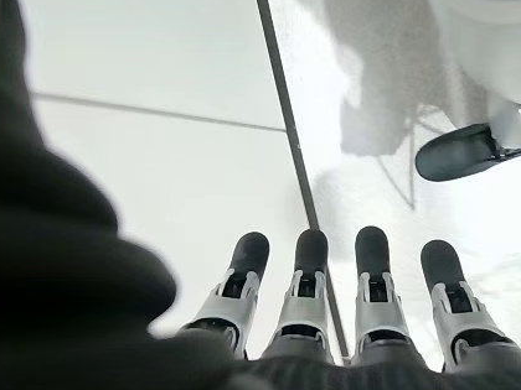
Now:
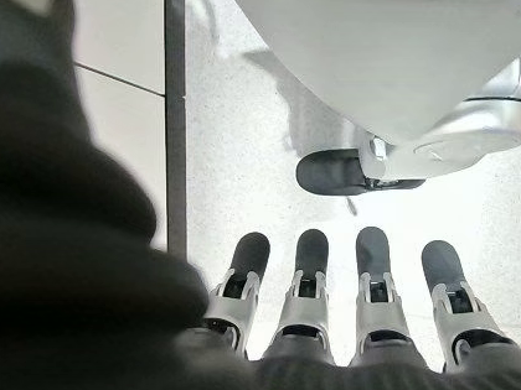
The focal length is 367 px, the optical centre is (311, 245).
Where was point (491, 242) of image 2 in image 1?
out of view
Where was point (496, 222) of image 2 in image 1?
out of view
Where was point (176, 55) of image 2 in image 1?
[284, 93]
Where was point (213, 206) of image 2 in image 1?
[343, 219]
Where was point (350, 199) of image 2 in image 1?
[480, 177]
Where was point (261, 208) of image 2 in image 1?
[388, 210]
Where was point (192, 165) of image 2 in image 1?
[316, 187]
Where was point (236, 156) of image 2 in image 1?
[354, 167]
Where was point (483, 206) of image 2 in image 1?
out of view
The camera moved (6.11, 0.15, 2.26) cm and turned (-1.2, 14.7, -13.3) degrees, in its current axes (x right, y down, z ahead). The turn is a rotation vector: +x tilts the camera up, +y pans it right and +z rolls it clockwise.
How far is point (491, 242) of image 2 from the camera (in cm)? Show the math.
Same point in image 1: out of view, so can't triangulate
Depth by eye ≈ 54.1 cm
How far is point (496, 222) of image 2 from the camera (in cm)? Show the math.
Same point in image 1: out of view, so can't triangulate
Depth by eye ≈ 53.5 cm
